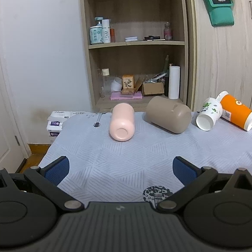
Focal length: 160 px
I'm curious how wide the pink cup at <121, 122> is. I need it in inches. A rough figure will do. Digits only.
2
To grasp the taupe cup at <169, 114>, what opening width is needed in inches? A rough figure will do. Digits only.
3
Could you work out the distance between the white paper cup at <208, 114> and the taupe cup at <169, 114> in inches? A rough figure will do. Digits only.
4
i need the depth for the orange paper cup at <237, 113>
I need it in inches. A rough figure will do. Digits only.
15
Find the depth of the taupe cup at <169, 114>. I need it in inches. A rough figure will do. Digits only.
15
